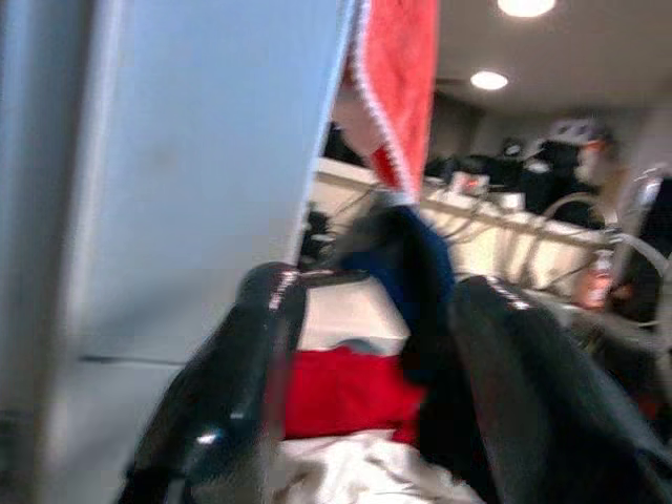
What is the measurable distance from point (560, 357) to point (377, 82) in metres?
0.292

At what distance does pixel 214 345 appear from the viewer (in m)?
0.067

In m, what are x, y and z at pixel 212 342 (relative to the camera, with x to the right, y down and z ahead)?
(-0.020, 0.015, 0.068)

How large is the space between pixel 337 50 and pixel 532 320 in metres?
0.251

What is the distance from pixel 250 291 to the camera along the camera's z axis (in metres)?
0.081

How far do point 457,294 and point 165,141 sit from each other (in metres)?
0.221

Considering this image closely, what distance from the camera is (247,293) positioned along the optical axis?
0.080m

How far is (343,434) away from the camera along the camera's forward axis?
376 mm

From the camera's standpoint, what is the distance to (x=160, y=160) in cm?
26.0

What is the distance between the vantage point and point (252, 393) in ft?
0.199

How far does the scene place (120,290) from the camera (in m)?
0.269

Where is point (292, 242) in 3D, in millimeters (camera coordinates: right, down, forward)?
(-32, -6, 292)

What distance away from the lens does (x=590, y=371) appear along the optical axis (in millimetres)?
63

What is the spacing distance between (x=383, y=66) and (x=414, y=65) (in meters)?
0.036

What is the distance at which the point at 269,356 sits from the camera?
0.067 metres

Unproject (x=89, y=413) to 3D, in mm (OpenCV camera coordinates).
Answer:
(-164, 107, 280)
